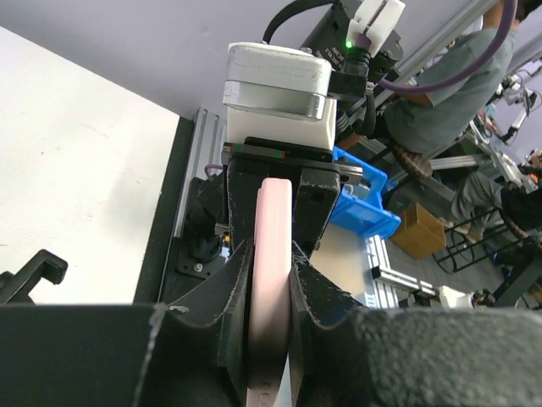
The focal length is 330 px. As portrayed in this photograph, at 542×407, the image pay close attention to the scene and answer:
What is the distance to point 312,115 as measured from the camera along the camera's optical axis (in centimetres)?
13.9

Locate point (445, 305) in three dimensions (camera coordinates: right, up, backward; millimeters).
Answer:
(480, -268, -914)

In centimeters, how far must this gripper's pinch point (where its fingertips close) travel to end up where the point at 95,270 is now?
39.7

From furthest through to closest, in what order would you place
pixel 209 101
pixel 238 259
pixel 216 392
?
1. pixel 209 101
2. pixel 238 259
3. pixel 216 392

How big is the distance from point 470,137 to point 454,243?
106.1 cm

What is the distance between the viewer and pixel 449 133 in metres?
1.779

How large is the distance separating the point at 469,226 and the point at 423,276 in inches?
39.18

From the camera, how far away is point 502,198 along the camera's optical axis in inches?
114.47

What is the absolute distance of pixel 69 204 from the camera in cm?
47.7

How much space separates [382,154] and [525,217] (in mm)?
1722

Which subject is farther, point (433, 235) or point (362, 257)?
point (433, 235)

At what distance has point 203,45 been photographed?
640 millimetres

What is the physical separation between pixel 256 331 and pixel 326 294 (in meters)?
0.029

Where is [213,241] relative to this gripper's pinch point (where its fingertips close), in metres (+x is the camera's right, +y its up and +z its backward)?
(-0.100, -0.039, -0.427)

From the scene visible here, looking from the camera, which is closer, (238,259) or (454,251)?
(238,259)

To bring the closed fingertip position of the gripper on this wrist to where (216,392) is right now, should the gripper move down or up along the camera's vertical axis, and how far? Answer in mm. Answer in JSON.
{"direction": "down", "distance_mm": 21}

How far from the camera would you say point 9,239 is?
16.20 inches

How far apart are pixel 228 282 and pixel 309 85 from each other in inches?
3.39

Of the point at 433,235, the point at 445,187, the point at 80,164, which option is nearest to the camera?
the point at 80,164

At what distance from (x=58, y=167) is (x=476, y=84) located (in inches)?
67.62

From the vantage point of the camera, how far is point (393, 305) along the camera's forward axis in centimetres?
83.3

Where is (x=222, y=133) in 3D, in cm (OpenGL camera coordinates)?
(-11.6, 17.2, -76.1)

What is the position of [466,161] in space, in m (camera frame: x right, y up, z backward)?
(1.803, 0.440, -3.071)

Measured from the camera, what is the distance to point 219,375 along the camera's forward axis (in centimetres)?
6.6

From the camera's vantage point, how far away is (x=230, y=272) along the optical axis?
0.104 meters

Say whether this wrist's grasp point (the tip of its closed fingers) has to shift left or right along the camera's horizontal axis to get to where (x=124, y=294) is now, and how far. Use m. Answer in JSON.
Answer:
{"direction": "left", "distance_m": 0.207}
